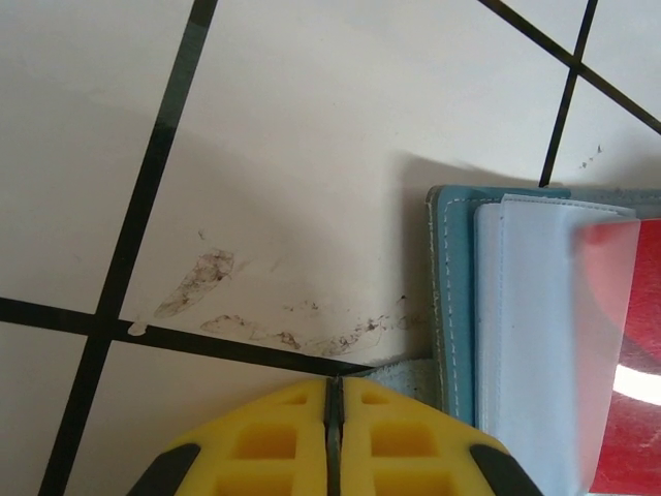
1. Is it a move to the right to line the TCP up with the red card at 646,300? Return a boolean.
true
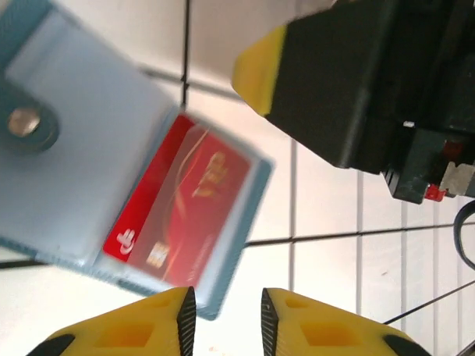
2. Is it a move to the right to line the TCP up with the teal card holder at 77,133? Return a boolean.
false
